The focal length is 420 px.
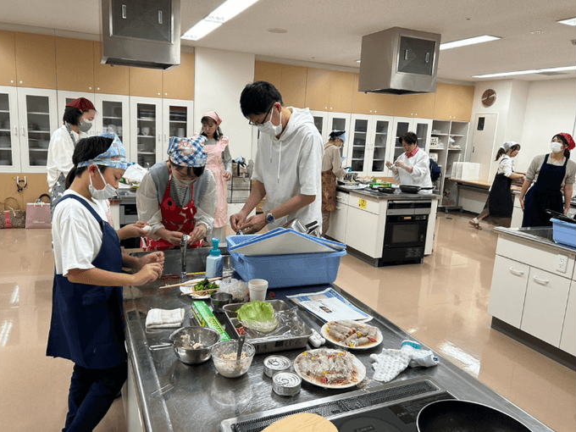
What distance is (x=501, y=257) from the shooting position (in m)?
3.42

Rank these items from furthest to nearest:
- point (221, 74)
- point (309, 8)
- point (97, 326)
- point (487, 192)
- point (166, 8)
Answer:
point (487, 192), point (221, 74), point (309, 8), point (166, 8), point (97, 326)

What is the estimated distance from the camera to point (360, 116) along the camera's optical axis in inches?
321

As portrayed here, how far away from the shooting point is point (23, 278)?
4.08 m

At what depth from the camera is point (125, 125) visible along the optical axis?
651 cm

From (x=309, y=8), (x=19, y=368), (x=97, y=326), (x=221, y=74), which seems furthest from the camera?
(x=221, y=74)

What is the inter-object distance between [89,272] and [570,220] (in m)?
3.08

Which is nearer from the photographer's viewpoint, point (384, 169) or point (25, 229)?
point (25, 229)

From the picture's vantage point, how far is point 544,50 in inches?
225

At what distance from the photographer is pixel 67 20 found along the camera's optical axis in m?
5.39

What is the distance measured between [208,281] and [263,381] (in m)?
0.73

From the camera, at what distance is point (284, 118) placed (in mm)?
2314

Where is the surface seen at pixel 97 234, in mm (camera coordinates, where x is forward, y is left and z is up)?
(1626, 731, -70)

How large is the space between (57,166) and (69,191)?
2.68 m

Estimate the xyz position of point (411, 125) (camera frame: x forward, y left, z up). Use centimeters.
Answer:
(868, -253, 185)

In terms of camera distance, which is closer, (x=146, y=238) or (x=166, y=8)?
(x=146, y=238)

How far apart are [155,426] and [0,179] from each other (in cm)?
639

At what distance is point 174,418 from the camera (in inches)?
40.6

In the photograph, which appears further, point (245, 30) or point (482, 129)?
point (482, 129)

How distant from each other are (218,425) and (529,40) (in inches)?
230

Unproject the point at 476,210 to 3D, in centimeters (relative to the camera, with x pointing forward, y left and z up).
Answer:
(876, -389, 11)

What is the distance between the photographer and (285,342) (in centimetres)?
134

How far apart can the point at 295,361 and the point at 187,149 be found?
1.29m
